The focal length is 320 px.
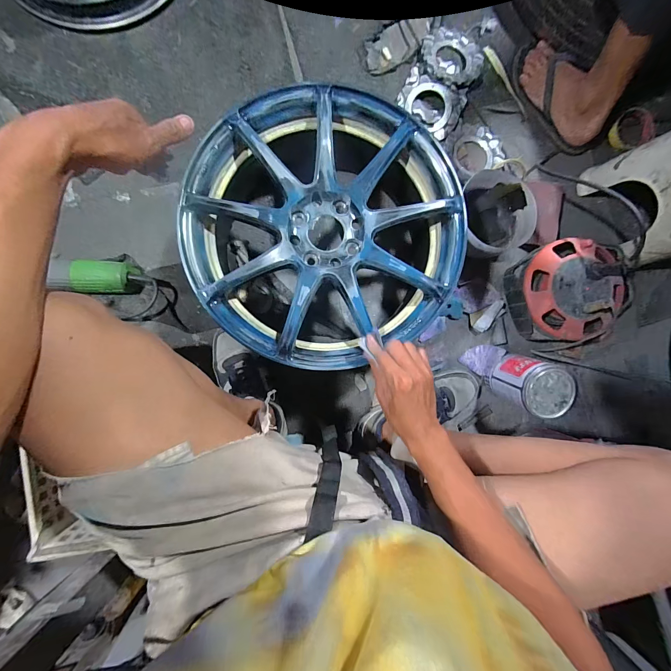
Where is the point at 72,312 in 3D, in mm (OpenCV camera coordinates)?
(-210, -18, 252)

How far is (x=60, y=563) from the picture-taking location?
26.67 inches

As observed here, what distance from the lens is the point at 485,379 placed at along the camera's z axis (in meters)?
0.694

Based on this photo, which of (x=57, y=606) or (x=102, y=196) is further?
(x=102, y=196)

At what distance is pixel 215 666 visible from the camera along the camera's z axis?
0.183 meters

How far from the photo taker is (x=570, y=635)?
27.1 cm

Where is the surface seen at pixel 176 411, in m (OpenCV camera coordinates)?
(-0.152, 0.073, 0.302)

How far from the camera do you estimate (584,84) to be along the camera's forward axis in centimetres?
60.1

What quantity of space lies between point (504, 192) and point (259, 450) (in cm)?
66.0

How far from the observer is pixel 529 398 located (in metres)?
0.577

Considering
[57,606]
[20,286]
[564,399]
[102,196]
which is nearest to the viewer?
[20,286]

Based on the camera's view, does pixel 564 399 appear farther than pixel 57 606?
Yes

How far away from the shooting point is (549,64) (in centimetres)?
62.3

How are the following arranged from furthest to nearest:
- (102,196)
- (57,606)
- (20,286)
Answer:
(102,196) → (57,606) → (20,286)

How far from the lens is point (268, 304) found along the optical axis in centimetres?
65.0

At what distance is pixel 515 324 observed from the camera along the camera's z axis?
678 mm

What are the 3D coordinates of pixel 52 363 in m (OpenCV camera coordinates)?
(-0.211, 0.021, 0.236)

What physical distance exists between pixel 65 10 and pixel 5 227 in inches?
30.88

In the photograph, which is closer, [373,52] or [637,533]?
[637,533]

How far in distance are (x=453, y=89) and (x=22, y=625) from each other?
43.48 inches

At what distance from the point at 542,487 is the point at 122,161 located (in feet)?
1.872

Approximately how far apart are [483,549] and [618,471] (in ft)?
0.579

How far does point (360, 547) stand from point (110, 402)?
0.764 feet
